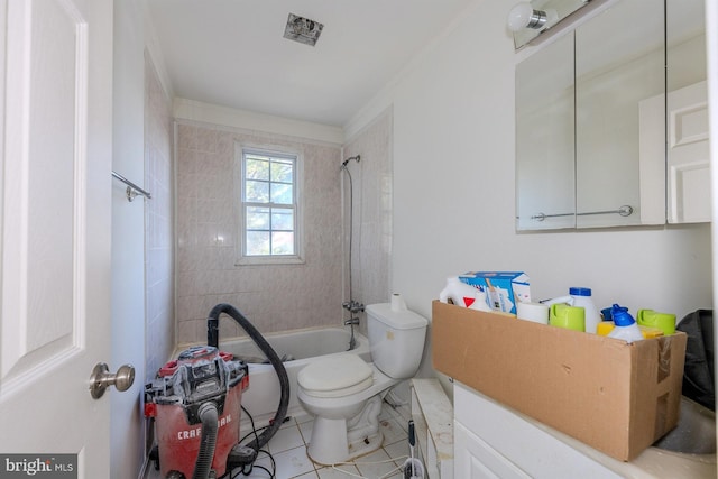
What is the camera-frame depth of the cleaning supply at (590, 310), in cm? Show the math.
Opposite edges: (577, 286), (594, 333)
True span across the view ≈ 11.7 cm
Span in the image = √((594 − 577)² + (333 − 286)²) = 50 px
Focal length ≈ 290 px
Depth = focal length × true span ÷ span in the image = 290 × 11.7 ÷ 50 = 67.9 cm
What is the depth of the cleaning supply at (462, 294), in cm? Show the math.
Opposite edges: (438, 297), (492, 309)
True span across the view ≈ 16.1 cm
Span in the image = √((492 − 438)² + (309 − 297)²) = 55 px
Depth = focal length × true span ÷ span in the image = 290 × 16.1 ÷ 55 = 84.9 cm
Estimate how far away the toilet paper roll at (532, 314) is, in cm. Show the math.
Opposite edges: (516, 308), (548, 315)
True span across the view ≈ 7.4 cm
Span in the image = √((548 − 516)² + (315 − 308)²) = 33 px
Depth = focal length × true span ÷ span in the image = 290 × 7.4 ÷ 33 = 65.0 cm
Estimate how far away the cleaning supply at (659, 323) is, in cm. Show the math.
Opposite edges: (636, 318), (676, 325)
True span across the view ≈ 8.4 cm
Span in the image = √((676 − 636)² + (325 − 318)²) = 41 px
Depth = focal length × true span ÷ span in the image = 290 × 8.4 ÷ 41 = 59.4 cm
